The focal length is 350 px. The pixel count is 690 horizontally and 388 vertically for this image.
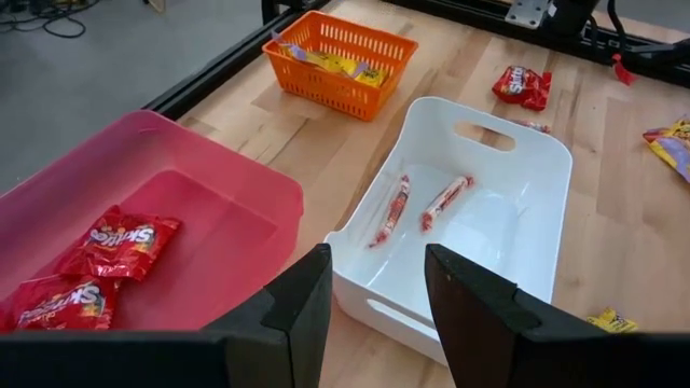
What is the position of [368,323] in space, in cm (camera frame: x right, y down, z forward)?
(1.5, 9.6, 26.4)

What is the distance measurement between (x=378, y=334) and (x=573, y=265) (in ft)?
0.62

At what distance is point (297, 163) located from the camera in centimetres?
36.9

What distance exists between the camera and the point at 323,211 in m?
0.33

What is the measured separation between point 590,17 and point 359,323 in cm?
57.1

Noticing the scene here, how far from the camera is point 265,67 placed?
467 millimetres

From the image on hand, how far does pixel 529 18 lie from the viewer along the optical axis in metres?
0.54

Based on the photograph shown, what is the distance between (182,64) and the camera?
6.293 feet

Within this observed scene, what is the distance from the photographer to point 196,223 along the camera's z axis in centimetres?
31.8

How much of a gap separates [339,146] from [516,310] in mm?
333

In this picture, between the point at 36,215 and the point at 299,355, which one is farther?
the point at 36,215

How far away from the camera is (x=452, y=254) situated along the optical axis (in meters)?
0.10

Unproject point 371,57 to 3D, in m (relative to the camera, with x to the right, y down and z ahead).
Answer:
(0.030, -0.180, 0.449)

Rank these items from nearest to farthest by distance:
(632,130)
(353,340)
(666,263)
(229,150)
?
(353,340) < (229,150) < (666,263) < (632,130)

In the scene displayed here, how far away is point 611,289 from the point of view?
29.8cm

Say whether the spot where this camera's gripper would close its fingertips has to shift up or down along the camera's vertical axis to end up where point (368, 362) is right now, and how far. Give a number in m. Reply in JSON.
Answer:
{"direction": "down", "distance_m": 0.102}

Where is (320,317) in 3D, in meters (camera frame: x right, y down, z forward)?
(-0.007, 0.029, 0.085)

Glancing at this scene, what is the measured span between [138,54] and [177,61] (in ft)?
0.82

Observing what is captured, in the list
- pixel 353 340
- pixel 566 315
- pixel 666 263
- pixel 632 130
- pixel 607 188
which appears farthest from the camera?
pixel 632 130

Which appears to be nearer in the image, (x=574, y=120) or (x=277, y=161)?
(x=277, y=161)

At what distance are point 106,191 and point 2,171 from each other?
1.61m

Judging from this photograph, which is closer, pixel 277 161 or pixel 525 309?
pixel 525 309

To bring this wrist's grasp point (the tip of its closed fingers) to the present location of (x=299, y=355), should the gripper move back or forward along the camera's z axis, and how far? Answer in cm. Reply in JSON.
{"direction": "back", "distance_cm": 4.4}

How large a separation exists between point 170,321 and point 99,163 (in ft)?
0.50

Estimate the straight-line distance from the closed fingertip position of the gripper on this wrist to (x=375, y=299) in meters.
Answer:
0.11

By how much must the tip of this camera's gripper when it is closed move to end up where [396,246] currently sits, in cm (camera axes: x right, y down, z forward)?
(3.2, 2.4, 19.9)

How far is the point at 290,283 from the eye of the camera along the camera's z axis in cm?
7.6
